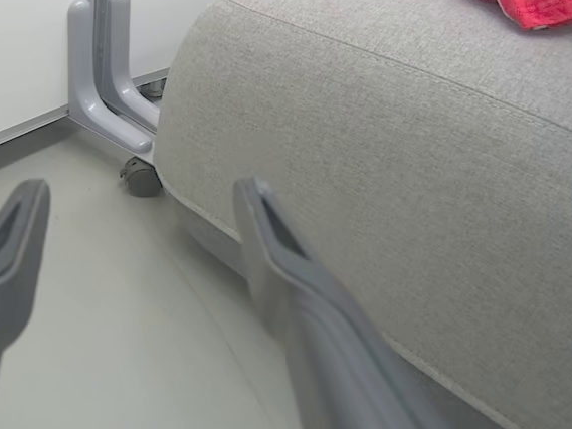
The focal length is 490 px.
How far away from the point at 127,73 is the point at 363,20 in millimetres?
475

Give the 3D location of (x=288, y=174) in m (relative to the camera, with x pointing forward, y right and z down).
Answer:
(0.439, 0.002, -0.035)

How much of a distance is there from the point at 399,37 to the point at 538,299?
0.673 feet

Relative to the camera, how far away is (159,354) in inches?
20.68

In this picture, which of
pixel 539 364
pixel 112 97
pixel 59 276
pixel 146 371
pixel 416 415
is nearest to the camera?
pixel 416 415

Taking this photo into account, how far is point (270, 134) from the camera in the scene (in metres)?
0.431

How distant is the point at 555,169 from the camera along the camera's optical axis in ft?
1.145

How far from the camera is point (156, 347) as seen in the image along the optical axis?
0.529m

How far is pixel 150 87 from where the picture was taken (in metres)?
0.867

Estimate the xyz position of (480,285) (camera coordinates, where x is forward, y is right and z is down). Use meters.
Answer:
(0.393, 0.131, 0.048)

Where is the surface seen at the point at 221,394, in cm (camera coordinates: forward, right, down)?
(51.5, -6.5, 18.1)

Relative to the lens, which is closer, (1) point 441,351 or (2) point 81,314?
(1) point 441,351

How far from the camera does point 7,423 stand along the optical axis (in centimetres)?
42.3

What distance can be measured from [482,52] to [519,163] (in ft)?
0.289

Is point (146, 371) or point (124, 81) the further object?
point (124, 81)

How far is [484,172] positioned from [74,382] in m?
0.404

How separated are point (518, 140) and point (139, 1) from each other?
1.932 ft

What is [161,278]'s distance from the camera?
598 millimetres

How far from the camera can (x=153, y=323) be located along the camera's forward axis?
0.550m

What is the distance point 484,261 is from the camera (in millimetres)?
383

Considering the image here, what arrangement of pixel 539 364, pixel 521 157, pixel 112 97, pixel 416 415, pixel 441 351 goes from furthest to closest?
pixel 112 97, pixel 441 351, pixel 539 364, pixel 521 157, pixel 416 415

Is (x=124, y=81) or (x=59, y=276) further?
(x=124, y=81)

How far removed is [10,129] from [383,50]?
1.662 ft
